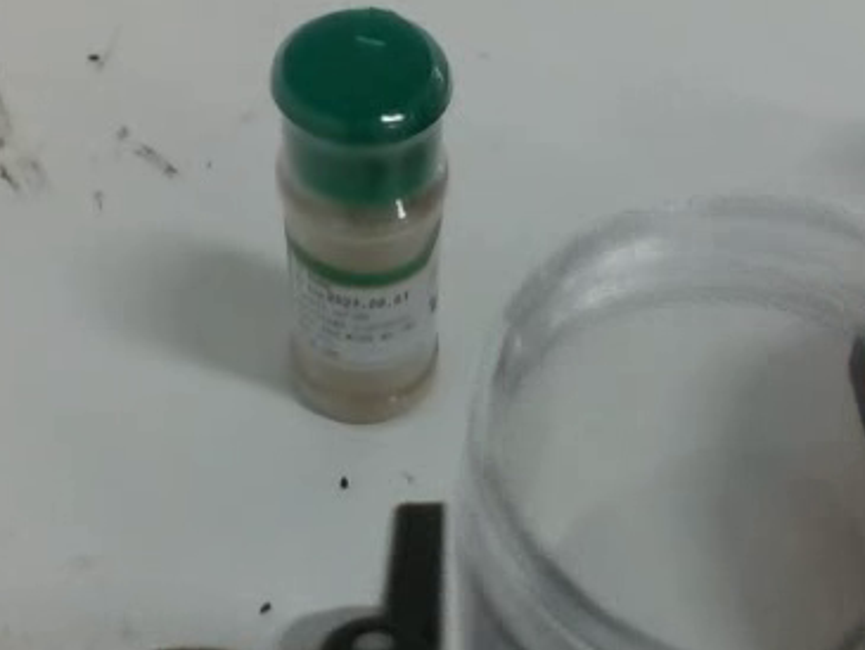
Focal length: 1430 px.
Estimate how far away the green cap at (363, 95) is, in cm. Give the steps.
Physical size ≈ 4.0 cm
Edge pixels: (346, 10), (384, 201)
Size in pixels = √((384 - 346)² + (201 - 10)²) = 195 px
Distance = focal length · physical size / size in pixels = 1430 · 4.0 / 195 = 29.3 cm
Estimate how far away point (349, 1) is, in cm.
44.7
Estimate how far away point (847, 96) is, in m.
0.439
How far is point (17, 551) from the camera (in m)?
0.338
